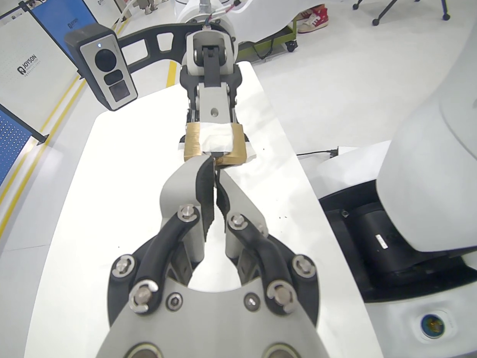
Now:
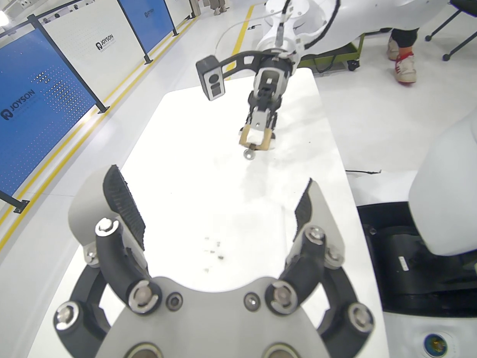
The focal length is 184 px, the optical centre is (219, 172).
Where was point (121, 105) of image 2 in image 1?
[61, 130]
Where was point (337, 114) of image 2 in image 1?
[287, 98]
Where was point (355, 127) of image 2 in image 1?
[306, 107]
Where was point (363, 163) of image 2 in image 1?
[321, 143]
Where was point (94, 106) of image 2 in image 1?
[30, 138]
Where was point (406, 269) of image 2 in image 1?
[386, 246]
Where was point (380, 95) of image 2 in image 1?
[322, 71]
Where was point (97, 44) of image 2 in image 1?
[19, 68]
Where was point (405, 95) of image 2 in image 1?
[345, 66]
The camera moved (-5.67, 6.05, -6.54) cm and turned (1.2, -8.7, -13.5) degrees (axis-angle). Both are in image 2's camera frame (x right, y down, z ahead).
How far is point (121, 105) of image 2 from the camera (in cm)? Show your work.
Match in image 1: (61, 130)
Lens distortion: too large to triangulate
Depth by eye ≈ 236.0 cm
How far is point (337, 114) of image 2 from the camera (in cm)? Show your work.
Match in image 1: (287, 98)
Lens distortion: small
With the camera's turn undone = (287, 98) rotated by (-1.2, 8.7, 13.5) degrees = (337, 119)
Disparity in y = 119 − 114 = 5 px, too small to triangulate
Depth by eye ≈ 130.8 cm
